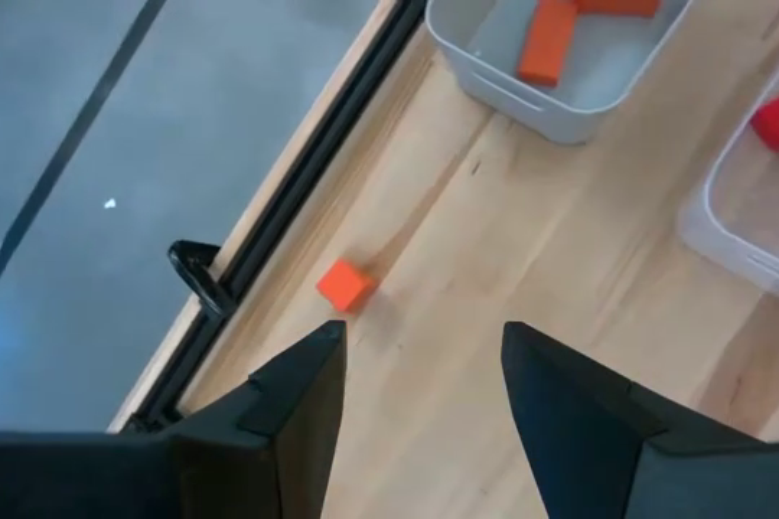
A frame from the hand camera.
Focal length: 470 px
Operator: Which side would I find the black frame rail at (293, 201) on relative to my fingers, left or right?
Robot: left
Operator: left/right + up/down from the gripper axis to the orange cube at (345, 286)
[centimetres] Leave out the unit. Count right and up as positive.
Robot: (-4.5, -8.2)
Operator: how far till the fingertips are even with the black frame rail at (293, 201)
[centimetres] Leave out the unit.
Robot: 29.0
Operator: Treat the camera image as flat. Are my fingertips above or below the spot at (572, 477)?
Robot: above
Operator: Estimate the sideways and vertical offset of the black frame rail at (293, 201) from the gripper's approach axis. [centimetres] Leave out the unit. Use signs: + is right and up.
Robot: (-9.2, -2.9)
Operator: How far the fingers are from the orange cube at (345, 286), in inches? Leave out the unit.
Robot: 9.9
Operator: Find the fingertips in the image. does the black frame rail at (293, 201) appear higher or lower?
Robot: higher
